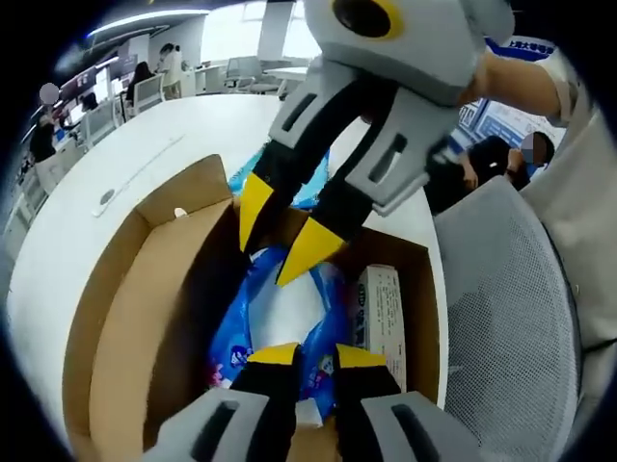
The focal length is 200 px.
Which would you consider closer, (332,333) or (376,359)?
(376,359)

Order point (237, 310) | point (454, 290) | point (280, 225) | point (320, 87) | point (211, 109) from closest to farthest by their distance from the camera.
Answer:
point (320, 87), point (237, 310), point (280, 225), point (454, 290), point (211, 109)

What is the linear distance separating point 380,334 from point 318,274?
6.0cm

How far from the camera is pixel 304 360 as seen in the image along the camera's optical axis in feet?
0.36

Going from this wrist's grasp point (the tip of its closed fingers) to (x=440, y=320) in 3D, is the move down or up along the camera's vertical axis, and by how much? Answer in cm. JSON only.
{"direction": "down", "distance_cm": 3.5}

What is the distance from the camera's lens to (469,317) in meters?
0.21

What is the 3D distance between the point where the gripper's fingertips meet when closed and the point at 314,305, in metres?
0.02

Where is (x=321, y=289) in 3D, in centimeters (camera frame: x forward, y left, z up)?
(13.9, -0.3, -2.7)

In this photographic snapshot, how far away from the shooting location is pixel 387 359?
112 millimetres

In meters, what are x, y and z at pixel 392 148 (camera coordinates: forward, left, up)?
(0.079, -0.034, 0.046)

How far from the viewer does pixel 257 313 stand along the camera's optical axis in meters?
0.13

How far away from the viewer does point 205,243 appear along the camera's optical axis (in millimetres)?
111

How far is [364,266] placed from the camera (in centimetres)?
16.4

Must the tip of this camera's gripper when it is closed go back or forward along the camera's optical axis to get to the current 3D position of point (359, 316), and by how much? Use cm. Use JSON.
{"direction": "forward", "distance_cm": 2.0}

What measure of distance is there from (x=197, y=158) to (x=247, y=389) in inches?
15.16

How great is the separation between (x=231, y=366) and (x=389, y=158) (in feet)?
0.48

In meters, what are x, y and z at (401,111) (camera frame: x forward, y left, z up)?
(0.071, -0.038, 0.064)

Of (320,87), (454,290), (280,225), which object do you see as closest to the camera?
(320,87)

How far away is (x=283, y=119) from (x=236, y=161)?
265 mm

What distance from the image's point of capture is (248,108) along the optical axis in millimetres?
495

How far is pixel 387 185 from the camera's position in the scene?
0.08 metres

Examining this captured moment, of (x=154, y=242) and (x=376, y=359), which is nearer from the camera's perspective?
(x=376, y=359)

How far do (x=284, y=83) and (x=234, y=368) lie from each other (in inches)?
96.00

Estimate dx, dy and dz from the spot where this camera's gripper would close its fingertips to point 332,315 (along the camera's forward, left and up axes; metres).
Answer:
(0.004, -0.012, 0.008)

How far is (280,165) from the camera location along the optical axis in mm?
96

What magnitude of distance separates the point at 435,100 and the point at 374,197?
0.06 metres

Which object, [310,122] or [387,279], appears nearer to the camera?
[310,122]
